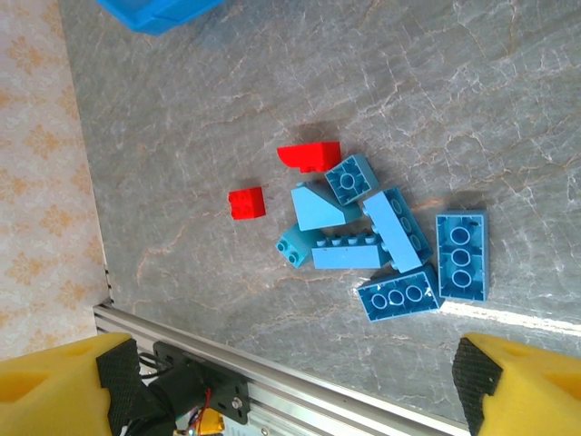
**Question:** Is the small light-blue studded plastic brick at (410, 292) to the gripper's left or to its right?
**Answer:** Right.

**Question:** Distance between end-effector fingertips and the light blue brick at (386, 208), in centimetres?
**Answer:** 19.5 cm.

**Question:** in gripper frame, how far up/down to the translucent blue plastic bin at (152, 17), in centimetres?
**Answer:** 9.6 cm up.

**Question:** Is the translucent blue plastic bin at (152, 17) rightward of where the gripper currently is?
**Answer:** No.

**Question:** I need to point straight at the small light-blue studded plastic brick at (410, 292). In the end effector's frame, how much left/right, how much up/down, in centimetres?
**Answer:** 9.3 cm to the right, 10.8 cm down.

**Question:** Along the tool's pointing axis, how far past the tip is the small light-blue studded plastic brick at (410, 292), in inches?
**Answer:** 6.3 in.

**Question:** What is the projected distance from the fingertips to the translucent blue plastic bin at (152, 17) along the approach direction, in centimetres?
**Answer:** 33.6 cm.

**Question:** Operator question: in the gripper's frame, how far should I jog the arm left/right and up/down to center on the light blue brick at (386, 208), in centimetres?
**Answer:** 7.0 cm to the right, 4.1 cm down.

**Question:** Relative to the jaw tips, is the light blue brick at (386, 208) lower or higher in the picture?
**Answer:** Higher.

